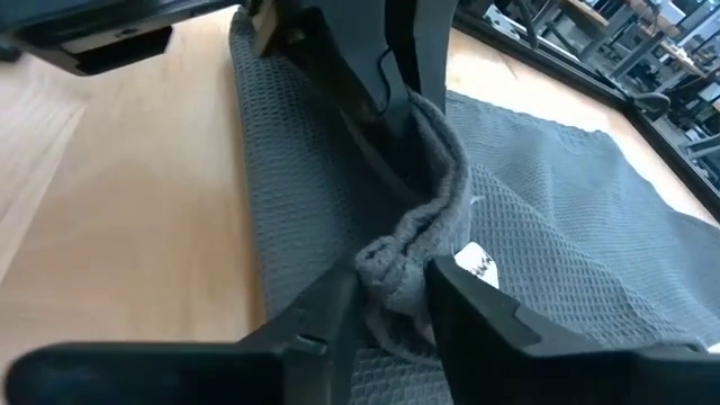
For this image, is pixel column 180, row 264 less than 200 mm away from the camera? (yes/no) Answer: Yes
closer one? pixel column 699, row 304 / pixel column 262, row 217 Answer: Pixel column 262, row 217
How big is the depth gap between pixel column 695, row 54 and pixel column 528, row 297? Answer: About 3102 mm
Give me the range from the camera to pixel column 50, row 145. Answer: About 128 mm
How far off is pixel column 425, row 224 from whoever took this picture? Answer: About 110 mm
